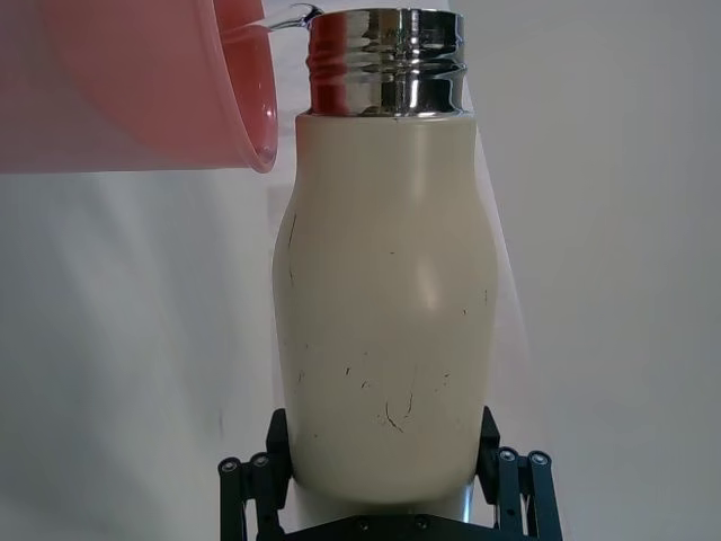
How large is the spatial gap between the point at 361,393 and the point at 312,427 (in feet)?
0.079

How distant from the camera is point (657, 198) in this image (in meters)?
0.596

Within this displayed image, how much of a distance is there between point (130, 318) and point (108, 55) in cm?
14.0

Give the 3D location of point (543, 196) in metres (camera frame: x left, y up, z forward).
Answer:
(-0.251, 0.113, 0.617)

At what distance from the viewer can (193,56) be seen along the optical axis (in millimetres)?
86

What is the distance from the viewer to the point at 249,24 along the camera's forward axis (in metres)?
0.138

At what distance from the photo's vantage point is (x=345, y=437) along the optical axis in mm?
134

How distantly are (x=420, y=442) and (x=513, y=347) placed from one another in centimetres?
43.2

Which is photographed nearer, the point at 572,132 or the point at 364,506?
the point at 364,506

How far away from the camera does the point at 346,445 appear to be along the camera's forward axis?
0.445 ft

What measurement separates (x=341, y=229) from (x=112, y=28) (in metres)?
0.062

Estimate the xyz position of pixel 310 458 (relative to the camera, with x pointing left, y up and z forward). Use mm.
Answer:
(17, -58, 143)

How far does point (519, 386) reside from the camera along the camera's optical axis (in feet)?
1.692

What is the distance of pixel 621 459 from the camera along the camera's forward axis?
604 millimetres

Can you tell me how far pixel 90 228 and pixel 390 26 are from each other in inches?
5.69

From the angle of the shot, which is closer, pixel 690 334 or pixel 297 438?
pixel 297 438

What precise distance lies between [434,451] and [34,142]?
0.134 metres

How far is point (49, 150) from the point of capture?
0.342 feet

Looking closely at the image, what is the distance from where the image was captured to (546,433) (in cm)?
49.7

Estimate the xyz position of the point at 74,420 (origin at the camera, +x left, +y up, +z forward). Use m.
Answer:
(0.101, -0.050, 0.153)

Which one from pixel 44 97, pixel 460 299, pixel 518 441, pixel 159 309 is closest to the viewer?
pixel 44 97

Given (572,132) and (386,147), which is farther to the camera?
(572,132)

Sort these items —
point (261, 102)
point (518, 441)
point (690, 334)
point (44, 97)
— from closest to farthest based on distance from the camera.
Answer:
point (44, 97), point (261, 102), point (518, 441), point (690, 334)
